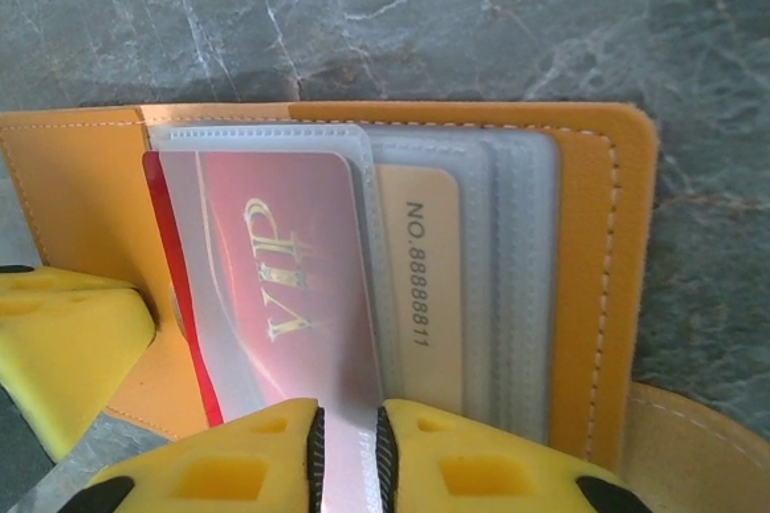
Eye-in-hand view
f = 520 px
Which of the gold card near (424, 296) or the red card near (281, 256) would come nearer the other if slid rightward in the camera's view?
the red card
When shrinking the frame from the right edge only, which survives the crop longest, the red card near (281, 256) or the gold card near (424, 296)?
the red card
